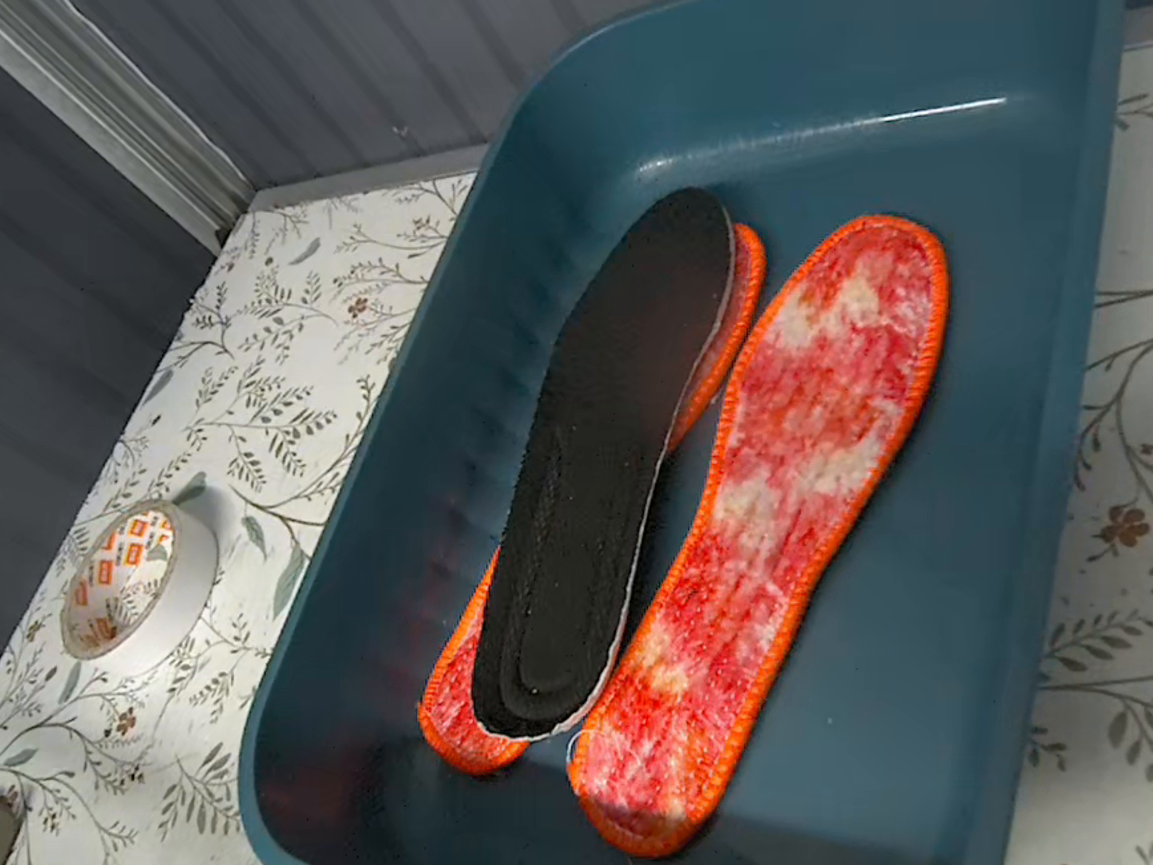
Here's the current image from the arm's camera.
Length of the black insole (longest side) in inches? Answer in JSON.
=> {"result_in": 9.1}
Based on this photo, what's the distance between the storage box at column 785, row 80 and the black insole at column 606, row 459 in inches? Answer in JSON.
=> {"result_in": 6.6}
